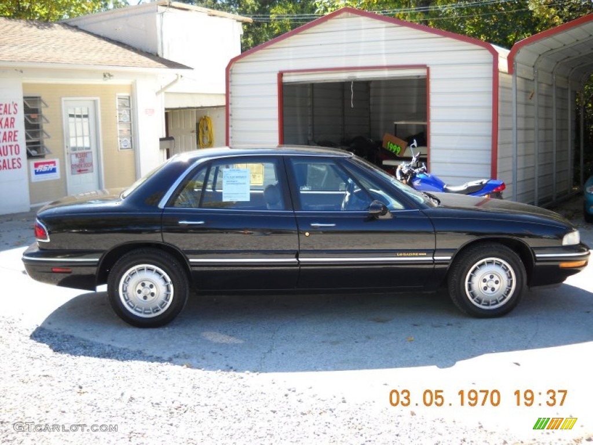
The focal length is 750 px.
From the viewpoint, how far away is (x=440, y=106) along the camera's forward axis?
1188 cm

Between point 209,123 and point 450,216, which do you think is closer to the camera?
point 450,216

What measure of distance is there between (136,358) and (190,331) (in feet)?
2.51

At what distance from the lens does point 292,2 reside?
125ft

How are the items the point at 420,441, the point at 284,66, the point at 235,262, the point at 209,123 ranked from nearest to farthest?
1. the point at 420,441
2. the point at 235,262
3. the point at 284,66
4. the point at 209,123

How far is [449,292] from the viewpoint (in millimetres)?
6621

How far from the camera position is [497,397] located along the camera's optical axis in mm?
4941

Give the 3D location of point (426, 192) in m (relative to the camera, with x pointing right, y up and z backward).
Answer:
(1.32, 0.31, -7.61)

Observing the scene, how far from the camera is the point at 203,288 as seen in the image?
643 cm

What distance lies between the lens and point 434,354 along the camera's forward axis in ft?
18.9

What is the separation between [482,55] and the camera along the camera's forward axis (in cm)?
1137

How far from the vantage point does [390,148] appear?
1705cm

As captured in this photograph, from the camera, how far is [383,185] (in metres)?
6.49

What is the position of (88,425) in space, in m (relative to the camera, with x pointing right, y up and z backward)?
(-1.26, -1.22, -4.50)

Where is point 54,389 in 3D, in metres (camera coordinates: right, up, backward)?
(-1.65, -1.14, -5.10)

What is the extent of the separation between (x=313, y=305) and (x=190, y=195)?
1.67m

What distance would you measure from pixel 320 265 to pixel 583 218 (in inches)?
310

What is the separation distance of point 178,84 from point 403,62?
7778 millimetres

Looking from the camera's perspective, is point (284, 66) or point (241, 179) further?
point (284, 66)

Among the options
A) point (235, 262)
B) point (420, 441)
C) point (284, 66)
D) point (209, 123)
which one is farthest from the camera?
point (209, 123)

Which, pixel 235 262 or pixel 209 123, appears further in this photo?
pixel 209 123

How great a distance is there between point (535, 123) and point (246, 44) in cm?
2638

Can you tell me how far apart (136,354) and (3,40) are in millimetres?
10577
